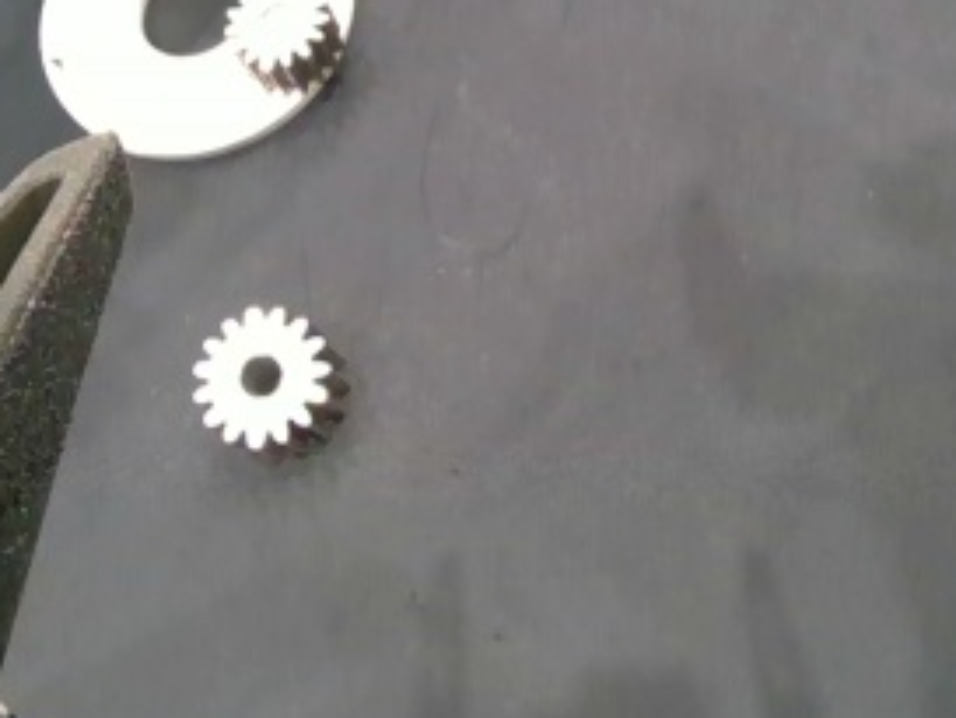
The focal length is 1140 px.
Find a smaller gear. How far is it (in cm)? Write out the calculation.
Pixel: (274, 373)
Edges: (222, 337), (323, 439)
Span in pixels = sqrt((323 - 222)**2 + (439 - 337)**2) = 144 px
Real span ~ 5.1 cm
Distance = focal length * real span / span in pixels = 1140 * 5.1 / 144 = 40.4 cm
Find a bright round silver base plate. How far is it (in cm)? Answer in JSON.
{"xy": [180, 106], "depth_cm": 47.0}
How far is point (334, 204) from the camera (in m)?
0.455
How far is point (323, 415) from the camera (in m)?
0.412
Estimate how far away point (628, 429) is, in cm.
41.1
